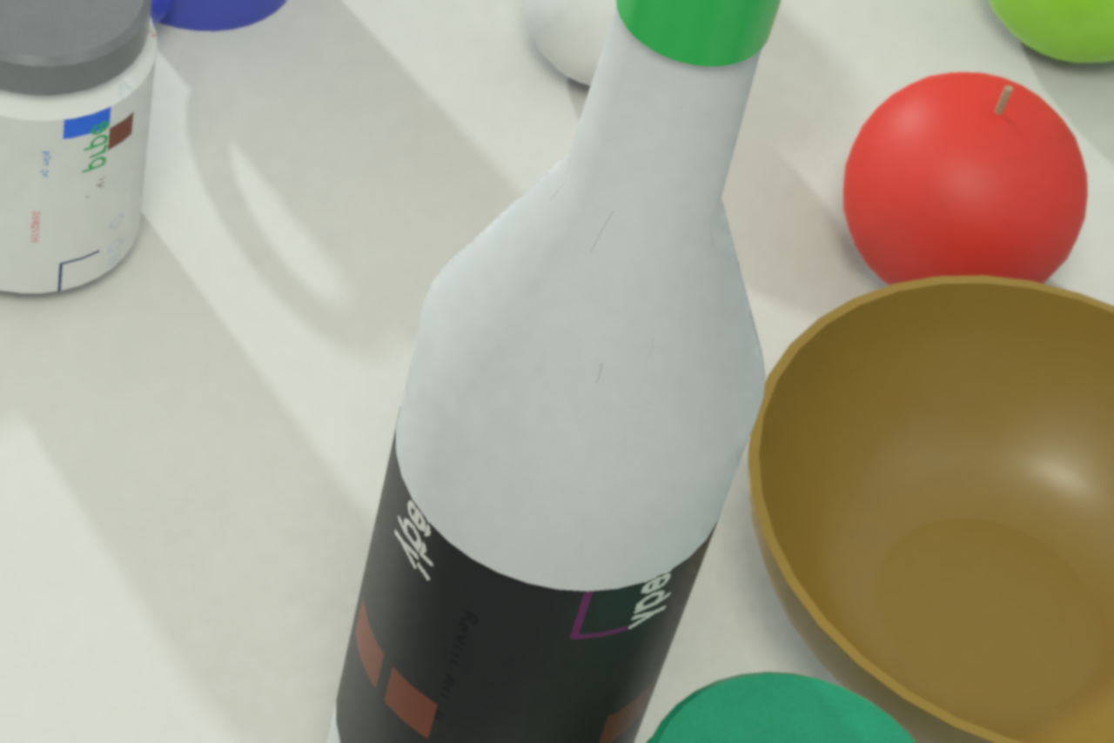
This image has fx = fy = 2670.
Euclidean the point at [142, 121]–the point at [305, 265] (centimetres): 8
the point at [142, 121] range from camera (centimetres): 77
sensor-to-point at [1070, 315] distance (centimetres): 80
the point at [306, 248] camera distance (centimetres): 83
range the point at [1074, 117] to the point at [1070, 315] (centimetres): 16
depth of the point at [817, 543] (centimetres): 78
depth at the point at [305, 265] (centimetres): 83
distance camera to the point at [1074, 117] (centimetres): 94
